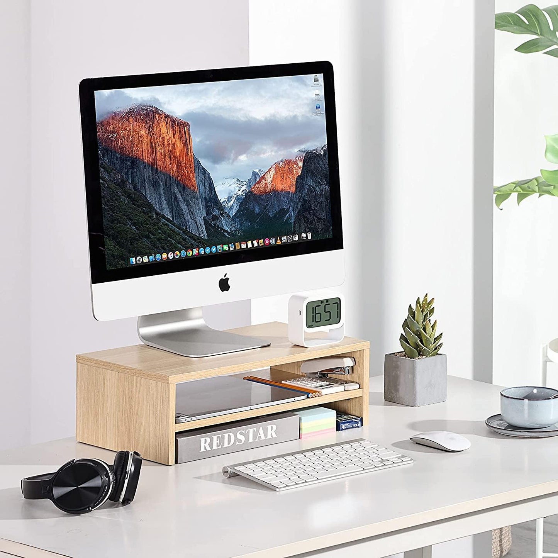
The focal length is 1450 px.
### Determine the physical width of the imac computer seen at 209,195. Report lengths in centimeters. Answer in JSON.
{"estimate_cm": 47.6}

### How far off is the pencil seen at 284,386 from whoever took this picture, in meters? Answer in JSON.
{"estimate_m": 2.286}

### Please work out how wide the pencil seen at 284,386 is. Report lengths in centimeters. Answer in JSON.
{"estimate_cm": 0.8}

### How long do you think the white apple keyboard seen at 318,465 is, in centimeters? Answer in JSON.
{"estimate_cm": 26.2}

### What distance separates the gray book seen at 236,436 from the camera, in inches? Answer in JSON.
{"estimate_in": 84.8}

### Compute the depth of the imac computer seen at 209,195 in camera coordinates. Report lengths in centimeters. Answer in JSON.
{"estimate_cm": 223.2}

